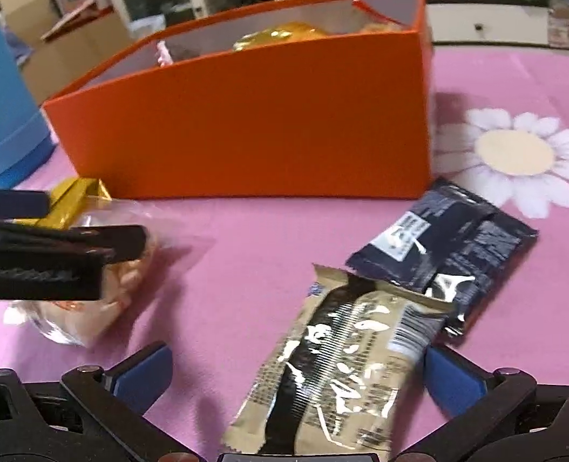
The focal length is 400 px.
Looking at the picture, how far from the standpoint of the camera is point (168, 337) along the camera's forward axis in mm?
197

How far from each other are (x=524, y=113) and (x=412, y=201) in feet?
0.511

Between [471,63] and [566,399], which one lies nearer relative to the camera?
[566,399]

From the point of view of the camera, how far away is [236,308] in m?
0.201

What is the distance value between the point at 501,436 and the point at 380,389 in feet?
0.214

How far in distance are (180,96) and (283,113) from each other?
0.211 feet

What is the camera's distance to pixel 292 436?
0.399 feet

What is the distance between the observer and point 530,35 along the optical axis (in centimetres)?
114.4

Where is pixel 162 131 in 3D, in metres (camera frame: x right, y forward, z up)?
(-0.079, 0.250, 0.065)

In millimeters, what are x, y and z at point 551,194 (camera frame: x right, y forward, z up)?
(162, 207, 25)

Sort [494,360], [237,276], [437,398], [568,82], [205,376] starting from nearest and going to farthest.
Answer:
[437,398], [494,360], [205,376], [237,276], [568,82]

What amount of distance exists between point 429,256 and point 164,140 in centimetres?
18.1

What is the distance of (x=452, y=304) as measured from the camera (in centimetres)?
15.5

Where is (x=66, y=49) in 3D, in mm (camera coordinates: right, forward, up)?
(-851, 1293, 712)

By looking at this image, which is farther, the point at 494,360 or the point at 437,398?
the point at 494,360

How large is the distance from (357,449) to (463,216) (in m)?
0.127

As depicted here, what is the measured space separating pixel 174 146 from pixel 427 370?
20.5cm

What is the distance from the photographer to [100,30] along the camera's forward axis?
4.563 ft

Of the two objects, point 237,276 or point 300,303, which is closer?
point 300,303

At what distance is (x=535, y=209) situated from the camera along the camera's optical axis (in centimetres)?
20.1

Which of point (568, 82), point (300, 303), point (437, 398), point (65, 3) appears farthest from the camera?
point (65, 3)

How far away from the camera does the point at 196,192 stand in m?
0.283

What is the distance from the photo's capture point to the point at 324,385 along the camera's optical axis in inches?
5.19
